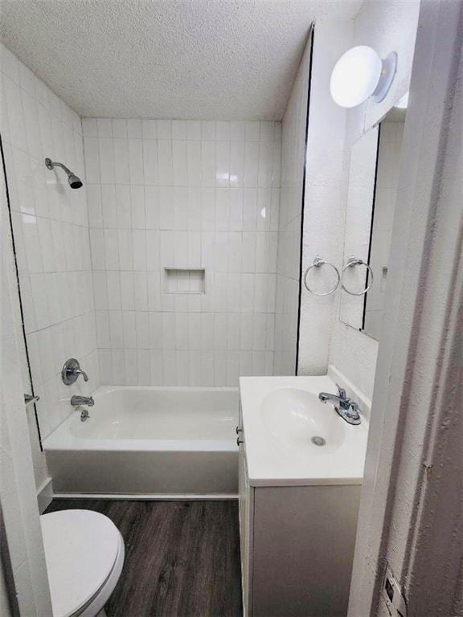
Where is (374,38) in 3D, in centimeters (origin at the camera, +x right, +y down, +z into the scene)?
(54, -102, 98)

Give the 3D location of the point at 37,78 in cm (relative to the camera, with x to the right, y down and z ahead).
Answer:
(-111, -132, 148)

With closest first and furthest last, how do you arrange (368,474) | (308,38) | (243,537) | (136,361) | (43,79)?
(368,474) < (243,537) < (308,38) < (43,79) < (136,361)

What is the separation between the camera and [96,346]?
2.18 m

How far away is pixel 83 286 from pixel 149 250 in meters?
0.57

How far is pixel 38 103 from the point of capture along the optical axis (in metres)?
1.50

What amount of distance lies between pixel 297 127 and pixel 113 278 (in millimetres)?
1658

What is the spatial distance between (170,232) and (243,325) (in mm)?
957

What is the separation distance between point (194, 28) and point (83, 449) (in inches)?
88.0

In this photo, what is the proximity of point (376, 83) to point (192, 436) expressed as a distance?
229cm

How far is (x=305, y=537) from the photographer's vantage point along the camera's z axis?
752 mm

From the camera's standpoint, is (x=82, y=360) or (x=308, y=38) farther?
(x=82, y=360)

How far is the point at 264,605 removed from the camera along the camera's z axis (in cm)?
80

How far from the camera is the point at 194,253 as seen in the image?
208 centimetres

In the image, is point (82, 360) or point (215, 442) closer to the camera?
point (215, 442)

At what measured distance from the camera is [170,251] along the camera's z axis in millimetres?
2068

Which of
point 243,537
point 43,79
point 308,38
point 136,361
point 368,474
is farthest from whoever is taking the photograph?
point 136,361

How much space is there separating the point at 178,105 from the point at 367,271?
1.65 meters

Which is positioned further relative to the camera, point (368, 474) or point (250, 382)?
point (250, 382)

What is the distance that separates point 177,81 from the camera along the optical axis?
4.92 ft

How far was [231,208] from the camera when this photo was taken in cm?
203

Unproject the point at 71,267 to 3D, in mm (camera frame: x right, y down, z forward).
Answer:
(-1118, -289, 1811)

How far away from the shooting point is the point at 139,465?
155cm
